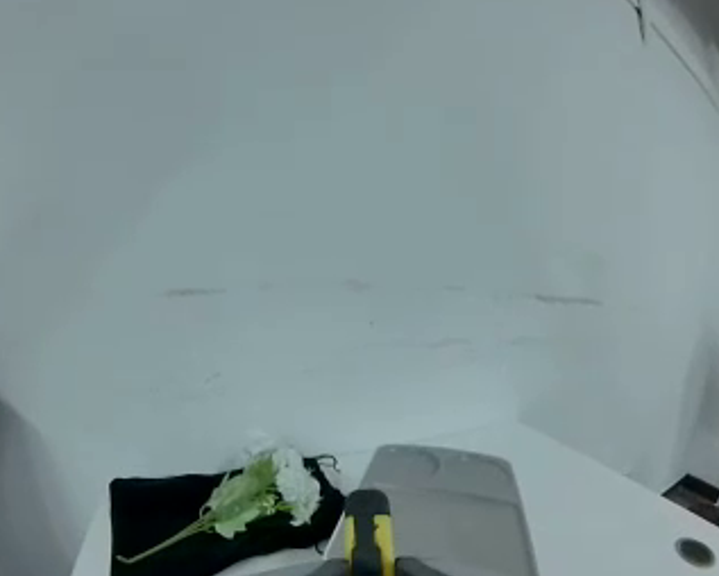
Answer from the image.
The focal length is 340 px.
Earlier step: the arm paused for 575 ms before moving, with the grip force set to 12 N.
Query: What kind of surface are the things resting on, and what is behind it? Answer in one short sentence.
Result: They are on a white tabletop with a plain, slightly scuffed pale wall behind it.
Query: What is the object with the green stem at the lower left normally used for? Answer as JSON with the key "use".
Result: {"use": "decoration"}
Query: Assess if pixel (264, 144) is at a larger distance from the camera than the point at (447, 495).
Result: Yes.
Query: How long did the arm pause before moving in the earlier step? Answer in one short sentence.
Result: The arm paused for 575 ms.
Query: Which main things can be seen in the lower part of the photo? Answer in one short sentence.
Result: There is a white flower with green leaves, a black cloth item, a grey tray-like container and a yellow and black gripper.
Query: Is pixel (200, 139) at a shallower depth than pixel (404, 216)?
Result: Yes.
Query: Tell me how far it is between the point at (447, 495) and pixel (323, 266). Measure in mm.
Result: 390 millimetres.
